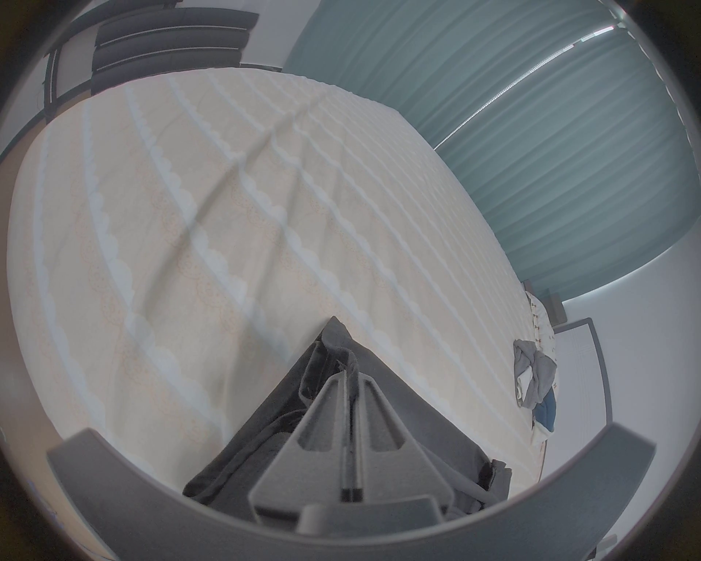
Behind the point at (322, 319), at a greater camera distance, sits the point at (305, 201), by 3.9 cm.
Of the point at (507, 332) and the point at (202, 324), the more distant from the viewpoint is the point at (507, 332).
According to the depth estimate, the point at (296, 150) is 23.4 cm from the camera.
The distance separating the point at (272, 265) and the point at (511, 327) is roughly 75.2 cm.
